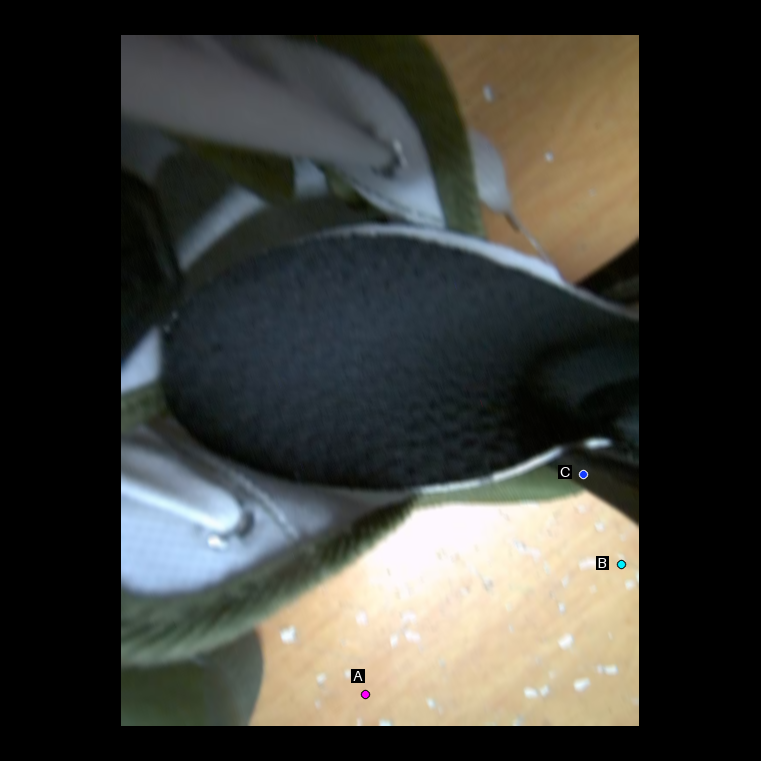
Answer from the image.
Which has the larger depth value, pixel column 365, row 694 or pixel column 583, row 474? Pixel column 365, row 694 is further.
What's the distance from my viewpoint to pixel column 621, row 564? 16.8 centimetres, roughly.
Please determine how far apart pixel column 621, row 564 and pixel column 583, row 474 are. It's about 15.6 centimetres.
